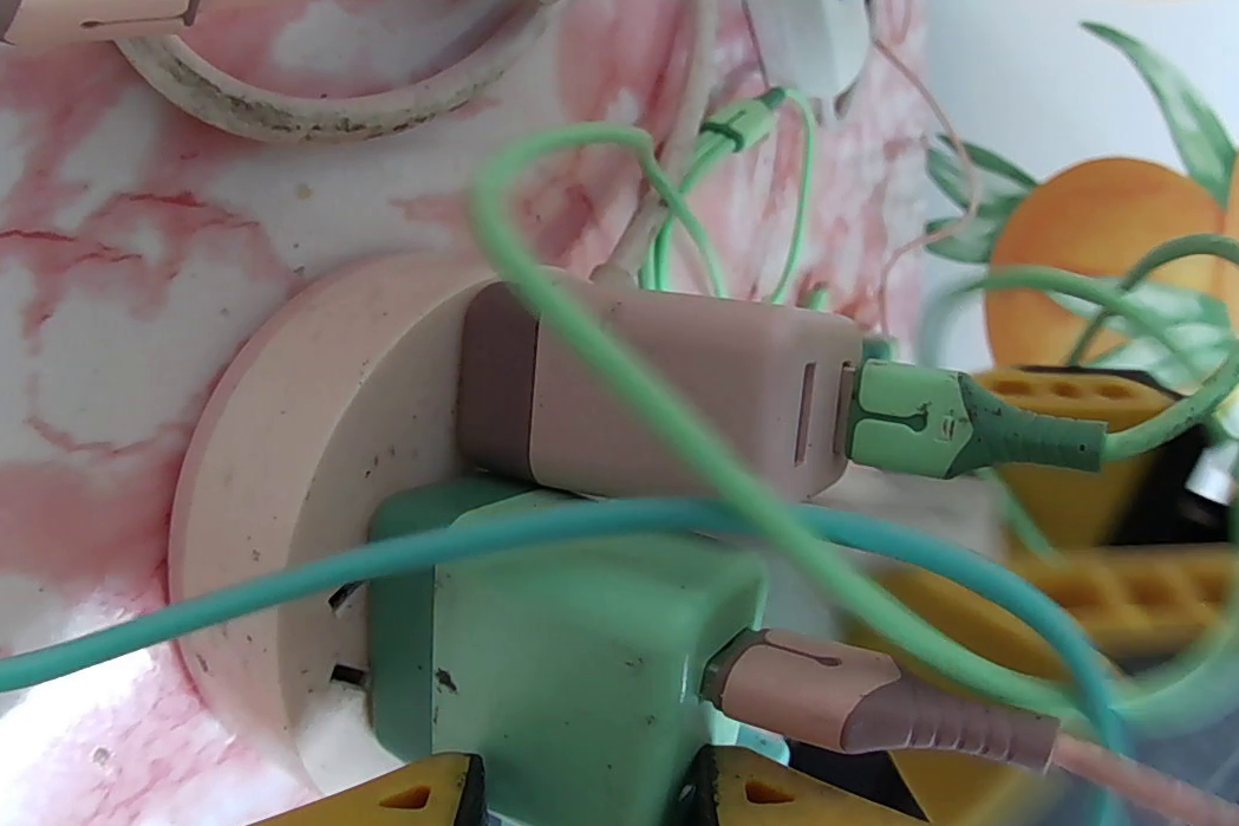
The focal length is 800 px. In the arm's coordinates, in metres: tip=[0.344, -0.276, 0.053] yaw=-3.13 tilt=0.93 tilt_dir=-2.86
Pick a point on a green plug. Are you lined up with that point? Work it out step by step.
Green plug: at (911, 422)
Going straight down, the gripper lands at: (534, 757)
Gap right in the image ≈ 0.047 m
Gap up in the image ≈ 0.037 m
Image right, in the arm's axes = (cos(yaw), sin(yaw)) = (cos(-3.13), sin(-3.13)) = (-1.000, -0.012)
Image up, in the arm's axes = (-sin(yaw), cos(yaw)) = (0.012, -1.000)
Move = gap right × image right + gap up × image up = 0.047 × (-1.000, -0.012) + 0.037 × (0.012, -1.000) = (-0.047, -0.038) m
Target = tip + move = (0.344, -0.276) + (-0.047, -0.038) = (0.297, -0.314) m
Distance to move = √((-0.047)² + (-0.038)²) = 0.060 m
Lined up (within 0.02 m)? 0.060 ≥ 0.02, so no
